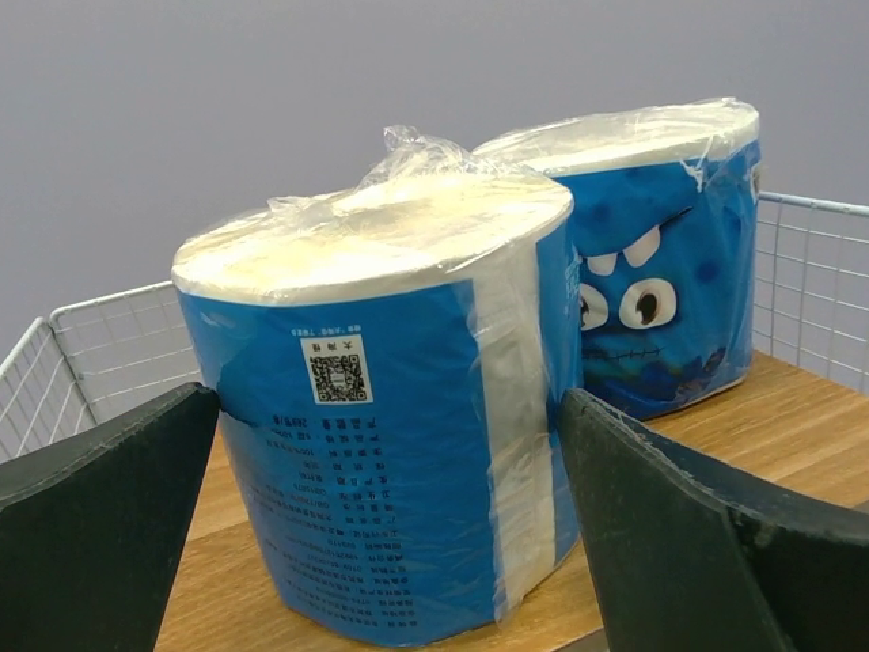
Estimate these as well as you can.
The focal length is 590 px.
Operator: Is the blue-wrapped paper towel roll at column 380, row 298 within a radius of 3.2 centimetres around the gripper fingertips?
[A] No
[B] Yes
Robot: A
